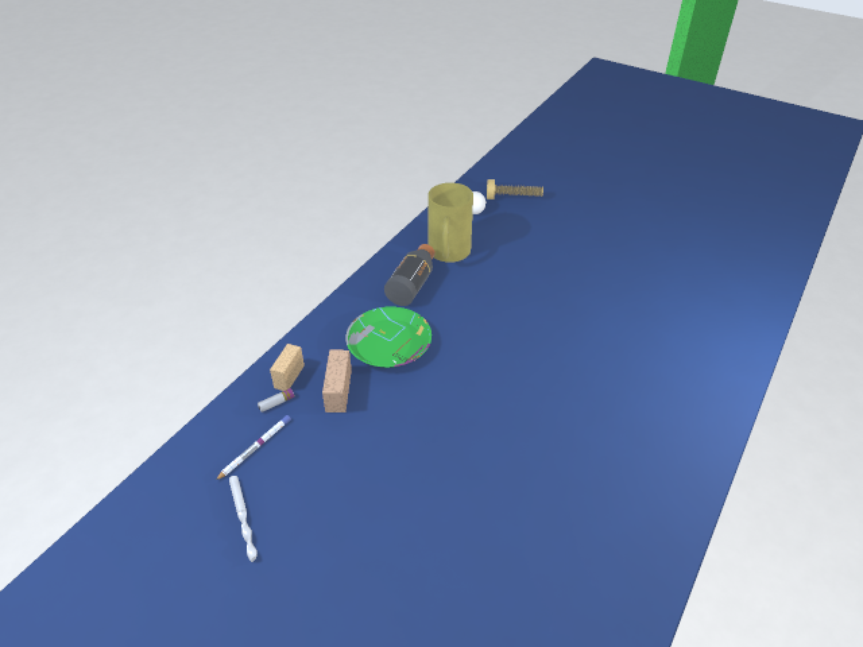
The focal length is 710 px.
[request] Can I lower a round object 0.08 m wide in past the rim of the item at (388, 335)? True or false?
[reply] True
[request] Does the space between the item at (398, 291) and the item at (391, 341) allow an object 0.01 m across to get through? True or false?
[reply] True
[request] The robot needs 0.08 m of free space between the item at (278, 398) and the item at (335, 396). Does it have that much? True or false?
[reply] False
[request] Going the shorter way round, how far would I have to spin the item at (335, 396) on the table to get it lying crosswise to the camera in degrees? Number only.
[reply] 89
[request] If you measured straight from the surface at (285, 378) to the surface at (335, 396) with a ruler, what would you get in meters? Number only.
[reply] 0.08
